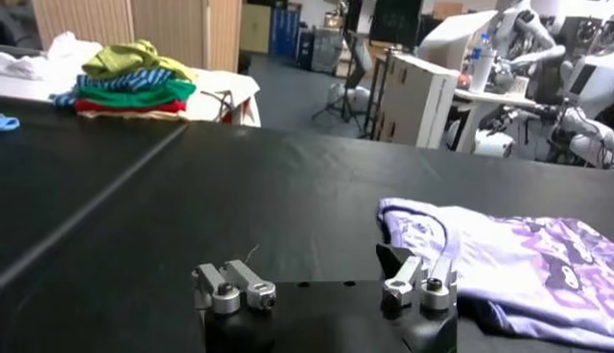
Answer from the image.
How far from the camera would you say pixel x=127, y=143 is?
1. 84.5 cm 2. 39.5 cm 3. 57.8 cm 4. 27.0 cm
3.
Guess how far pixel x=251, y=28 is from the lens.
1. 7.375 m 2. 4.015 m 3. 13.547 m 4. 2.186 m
1.
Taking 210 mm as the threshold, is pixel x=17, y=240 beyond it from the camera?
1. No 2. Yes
2.
